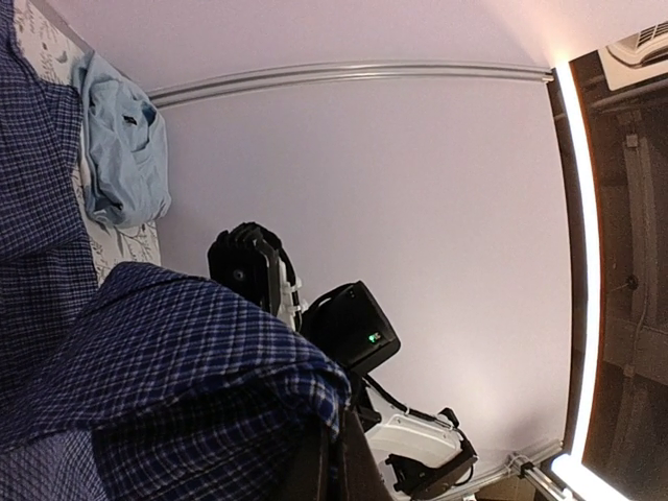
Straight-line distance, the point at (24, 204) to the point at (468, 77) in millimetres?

Looks like 822 millimetres.

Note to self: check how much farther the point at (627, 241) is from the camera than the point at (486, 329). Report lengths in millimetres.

The point at (627, 241) is farther by 1181 millimetres.

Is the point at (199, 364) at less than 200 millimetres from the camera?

Yes

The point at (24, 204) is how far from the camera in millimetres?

Approximately 190 millimetres.

